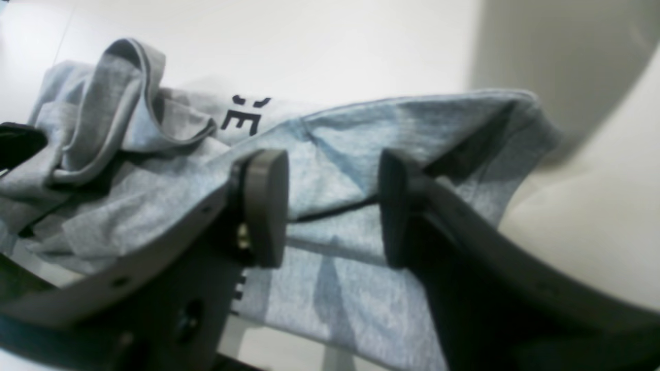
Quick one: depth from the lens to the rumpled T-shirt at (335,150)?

184 mm

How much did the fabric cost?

Can't tell from the photo

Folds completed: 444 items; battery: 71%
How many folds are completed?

444 items have been folded.

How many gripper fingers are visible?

Two fingers

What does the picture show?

A black two-fingered gripper is over a crumpled grey-blue piece of fabric with dark lettering, lying on a pale surface.

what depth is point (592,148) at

174 mm

